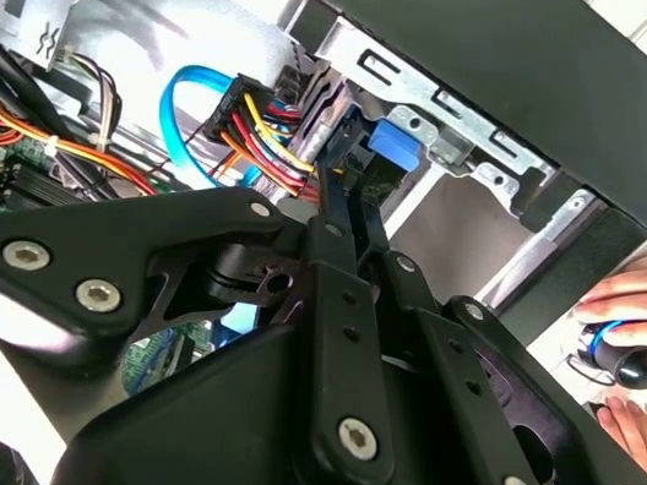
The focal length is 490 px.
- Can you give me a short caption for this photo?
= A black robotic gripper reaches into an open computer case full of colorful cables.
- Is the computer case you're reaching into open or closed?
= Open
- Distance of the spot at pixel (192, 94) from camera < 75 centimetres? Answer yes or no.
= Yes.
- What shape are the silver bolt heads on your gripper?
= The bolt heads are round.
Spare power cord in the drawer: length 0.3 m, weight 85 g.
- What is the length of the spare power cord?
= 0.3 m
